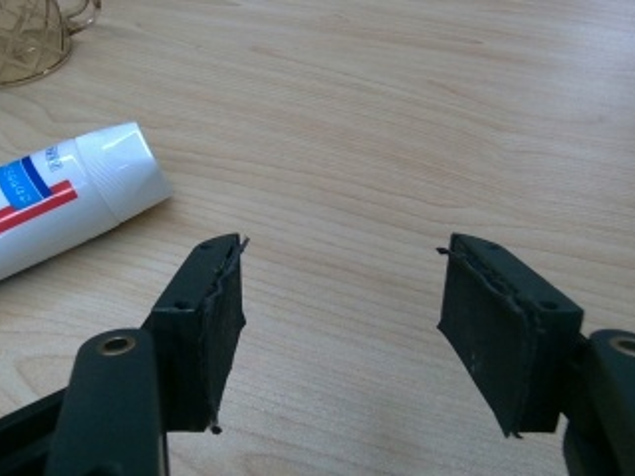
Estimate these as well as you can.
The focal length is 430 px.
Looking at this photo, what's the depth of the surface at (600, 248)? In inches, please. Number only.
7.4
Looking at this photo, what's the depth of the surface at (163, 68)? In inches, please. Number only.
10.5
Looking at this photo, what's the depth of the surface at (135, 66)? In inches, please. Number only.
10.6
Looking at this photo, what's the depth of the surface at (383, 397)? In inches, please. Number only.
5.8
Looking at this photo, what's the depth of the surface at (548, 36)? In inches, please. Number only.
11.6
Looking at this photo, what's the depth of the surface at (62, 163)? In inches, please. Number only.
6.3
